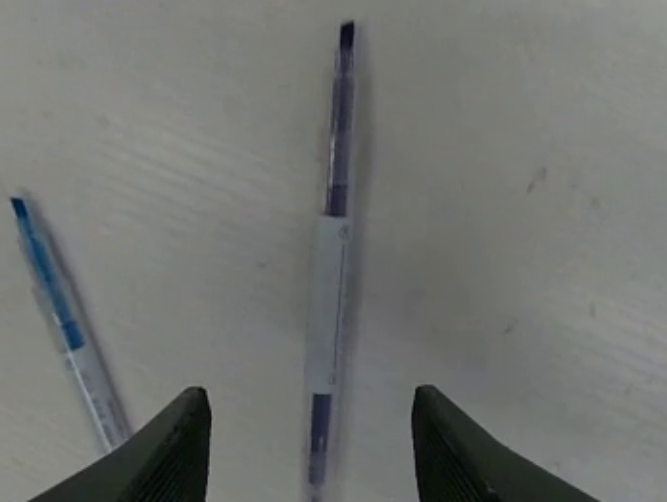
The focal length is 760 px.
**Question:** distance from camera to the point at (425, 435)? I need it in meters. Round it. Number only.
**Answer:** 0.13

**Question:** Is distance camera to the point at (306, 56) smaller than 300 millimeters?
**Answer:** Yes

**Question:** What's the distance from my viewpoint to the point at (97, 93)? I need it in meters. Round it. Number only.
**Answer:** 0.20

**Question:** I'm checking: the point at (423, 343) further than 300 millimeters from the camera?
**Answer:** No

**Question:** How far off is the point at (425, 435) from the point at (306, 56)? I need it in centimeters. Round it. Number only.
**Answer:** 10

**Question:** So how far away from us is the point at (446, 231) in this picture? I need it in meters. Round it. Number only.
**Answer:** 0.19

